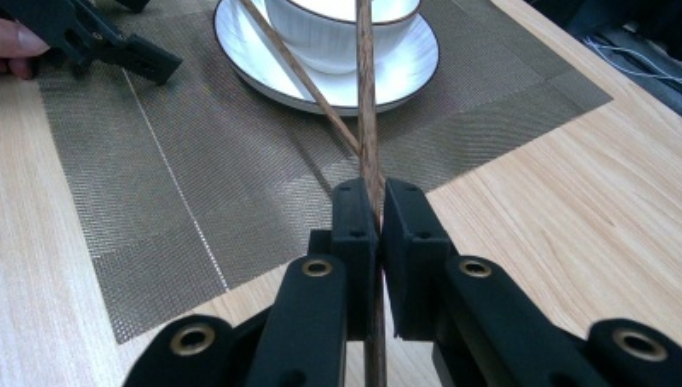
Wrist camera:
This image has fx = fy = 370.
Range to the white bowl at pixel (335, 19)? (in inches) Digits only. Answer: 9.1
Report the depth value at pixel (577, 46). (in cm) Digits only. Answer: 41.3
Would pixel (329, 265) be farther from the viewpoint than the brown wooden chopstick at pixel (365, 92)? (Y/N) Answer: N
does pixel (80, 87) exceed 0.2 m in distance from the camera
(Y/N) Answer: Y
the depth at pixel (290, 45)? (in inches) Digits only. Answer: 10.4
